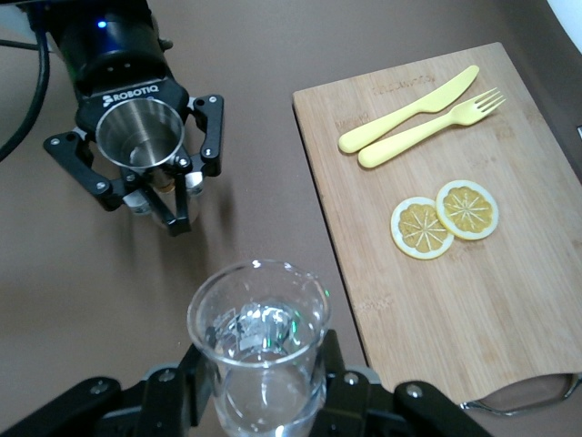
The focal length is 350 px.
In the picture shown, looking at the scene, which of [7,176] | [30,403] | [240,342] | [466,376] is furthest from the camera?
[7,176]

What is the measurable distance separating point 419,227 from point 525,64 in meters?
0.238

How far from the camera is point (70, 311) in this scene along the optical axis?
0.341m

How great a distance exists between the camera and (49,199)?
0.380 metres

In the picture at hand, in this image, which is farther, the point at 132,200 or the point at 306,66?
the point at 306,66

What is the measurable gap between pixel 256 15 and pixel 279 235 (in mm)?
287

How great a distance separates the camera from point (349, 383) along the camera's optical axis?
0.113 meters

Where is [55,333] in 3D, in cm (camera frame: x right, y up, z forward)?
(-22.8, -10.9, 33.5)

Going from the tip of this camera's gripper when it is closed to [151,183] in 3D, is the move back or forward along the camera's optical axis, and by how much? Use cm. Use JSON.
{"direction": "forward", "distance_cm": 5.9}

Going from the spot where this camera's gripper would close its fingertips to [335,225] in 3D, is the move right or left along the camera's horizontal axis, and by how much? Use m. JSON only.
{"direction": "right", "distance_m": 0.050}

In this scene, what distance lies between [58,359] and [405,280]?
0.329 meters

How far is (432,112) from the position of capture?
355 mm

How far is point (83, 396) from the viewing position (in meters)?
0.102

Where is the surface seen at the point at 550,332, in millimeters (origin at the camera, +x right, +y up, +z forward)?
(214, -93, 289)

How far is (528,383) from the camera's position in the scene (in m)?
0.291

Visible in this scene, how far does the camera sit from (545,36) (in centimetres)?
39.5

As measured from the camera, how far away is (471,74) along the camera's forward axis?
1.186 feet

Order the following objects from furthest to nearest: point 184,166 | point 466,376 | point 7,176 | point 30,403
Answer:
point 7,176 > point 30,403 > point 466,376 > point 184,166

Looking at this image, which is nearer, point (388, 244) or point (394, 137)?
point (388, 244)

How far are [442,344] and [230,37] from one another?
16.09 inches

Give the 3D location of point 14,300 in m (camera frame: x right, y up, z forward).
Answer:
(-0.279, -0.081, 0.348)

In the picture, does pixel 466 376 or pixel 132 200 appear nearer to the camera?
pixel 132 200

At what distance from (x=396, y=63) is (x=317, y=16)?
116 mm

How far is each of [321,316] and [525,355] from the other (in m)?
0.220

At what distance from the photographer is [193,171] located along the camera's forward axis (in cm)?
22.5

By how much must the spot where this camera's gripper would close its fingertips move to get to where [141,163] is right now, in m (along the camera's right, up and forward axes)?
(-0.084, 0.095, 0.056)

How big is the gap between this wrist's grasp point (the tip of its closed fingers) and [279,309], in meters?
0.018
